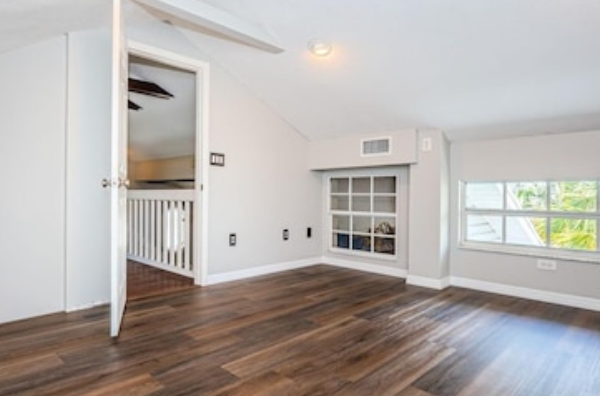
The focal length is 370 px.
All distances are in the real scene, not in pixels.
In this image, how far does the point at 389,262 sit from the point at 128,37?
137 inches

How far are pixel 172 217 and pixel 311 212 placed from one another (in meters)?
1.71

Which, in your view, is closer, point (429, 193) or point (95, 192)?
point (95, 192)

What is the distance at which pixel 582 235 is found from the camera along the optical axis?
3548 mm

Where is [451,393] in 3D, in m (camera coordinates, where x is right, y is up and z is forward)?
(0.65, -0.89, 1.87)

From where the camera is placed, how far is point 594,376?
7.19 feet

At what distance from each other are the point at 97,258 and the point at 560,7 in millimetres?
3397

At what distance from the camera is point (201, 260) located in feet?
11.4

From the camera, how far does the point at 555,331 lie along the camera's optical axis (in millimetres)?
2828

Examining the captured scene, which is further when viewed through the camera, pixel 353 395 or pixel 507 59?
pixel 507 59

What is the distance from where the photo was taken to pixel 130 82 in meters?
4.09

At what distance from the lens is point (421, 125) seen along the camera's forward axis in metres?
3.79

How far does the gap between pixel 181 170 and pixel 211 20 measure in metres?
3.50

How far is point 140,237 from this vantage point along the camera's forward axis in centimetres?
448

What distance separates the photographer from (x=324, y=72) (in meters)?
3.35

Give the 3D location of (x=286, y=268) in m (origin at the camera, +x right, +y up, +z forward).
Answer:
(-0.21, -0.81, 4.36)

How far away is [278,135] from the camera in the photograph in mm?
4229

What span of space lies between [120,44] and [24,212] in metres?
1.44

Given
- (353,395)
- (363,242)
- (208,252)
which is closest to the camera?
(353,395)

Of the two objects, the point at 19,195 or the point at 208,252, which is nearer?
the point at 19,195

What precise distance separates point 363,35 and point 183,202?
7.65ft

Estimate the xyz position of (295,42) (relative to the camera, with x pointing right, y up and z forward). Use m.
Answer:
(-0.08, 1.30, 3.09)

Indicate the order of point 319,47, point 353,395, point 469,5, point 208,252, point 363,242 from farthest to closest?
point 363,242, point 208,252, point 319,47, point 469,5, point 353,395
